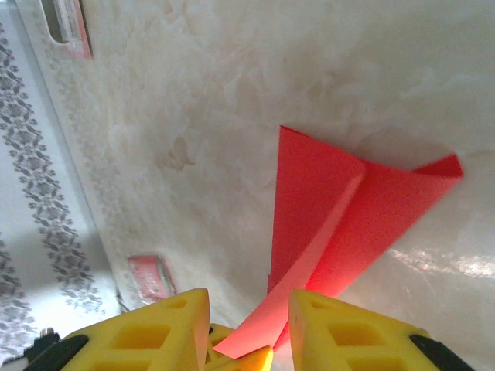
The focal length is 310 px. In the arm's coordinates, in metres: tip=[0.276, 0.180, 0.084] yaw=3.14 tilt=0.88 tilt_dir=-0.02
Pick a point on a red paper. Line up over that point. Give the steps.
Red paper: pixel (344, 206)
Spot straight below the gripper: (369, 226)
Gap right in the picture ≈ -0.013 m
Gap up in the picture ≈ 0.006 m
Picture right, in the arm's axes = (cos(yaw), sin(yaw)) = (cos(3.14), sin(3.14)) = (-1.000, 0.002)
Picture up, in the arm's axes = (-sin(yaw), cos(yaw)) = (-0.002, -1.000)
Move = gap right * picture right + gap up * picture up = -0.013 * (-1.000, 0.002) + 0.006 * (-0.002, -1.000) = (0.013, -0.006) m
New position = tip + move = (0.276, 0.180) + (0.013, -0.006) = (0.289, 0.174) m
Length of the move = sqrt(0.013^2 + (-0.006)^2) = 0.014 m
Lined up already (within 0.02 m)? 0.014 < 0.02, so yes
